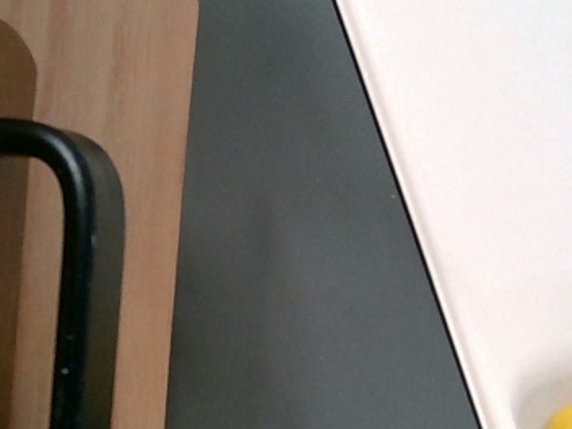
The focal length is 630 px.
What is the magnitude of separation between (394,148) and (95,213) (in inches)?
10.71

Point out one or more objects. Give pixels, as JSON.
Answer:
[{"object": "black wire bar handle", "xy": [78, 332]}]

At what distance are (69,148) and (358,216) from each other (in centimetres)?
27.0

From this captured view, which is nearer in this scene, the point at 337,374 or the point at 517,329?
the point at 517,329

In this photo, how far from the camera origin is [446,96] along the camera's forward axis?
364 mm

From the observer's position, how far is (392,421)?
14.62 inches

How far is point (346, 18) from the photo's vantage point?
0.379 meters

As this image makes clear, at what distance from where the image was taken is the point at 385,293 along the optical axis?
37.4 centimetres

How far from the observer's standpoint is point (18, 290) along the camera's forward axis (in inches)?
6.03

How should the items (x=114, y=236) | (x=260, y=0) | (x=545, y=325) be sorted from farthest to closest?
(x=260, y=0) → (x=545, y=325) → (x=114, y=236)

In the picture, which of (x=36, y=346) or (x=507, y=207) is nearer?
(x=36, y=346)

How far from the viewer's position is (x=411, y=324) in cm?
36.9

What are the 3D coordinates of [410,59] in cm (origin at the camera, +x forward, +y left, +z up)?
(37.0, -7.2, 9.0)

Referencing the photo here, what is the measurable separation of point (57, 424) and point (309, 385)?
286mm

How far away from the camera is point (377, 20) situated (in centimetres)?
37.5

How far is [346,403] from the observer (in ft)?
1.246

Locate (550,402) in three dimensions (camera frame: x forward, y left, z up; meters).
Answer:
(0.344, -0.146, -0.104)

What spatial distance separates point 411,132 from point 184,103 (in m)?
0.161
